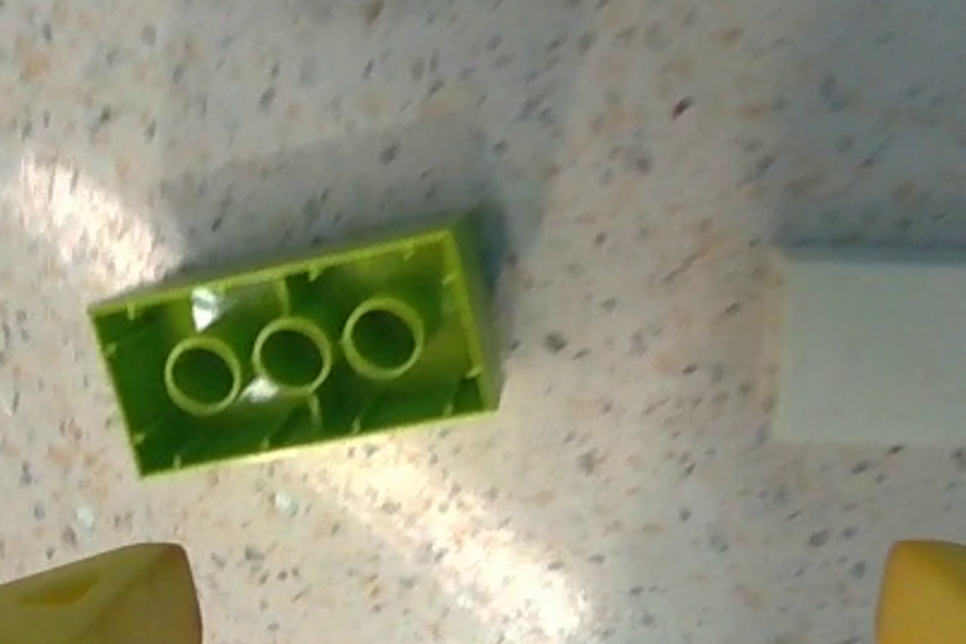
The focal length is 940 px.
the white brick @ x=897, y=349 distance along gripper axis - 2.5 inches
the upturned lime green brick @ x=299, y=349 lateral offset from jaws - Left by 1.6 inches
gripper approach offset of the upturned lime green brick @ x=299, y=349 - 2.7 inches
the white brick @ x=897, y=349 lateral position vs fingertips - Right by 2.4 inches
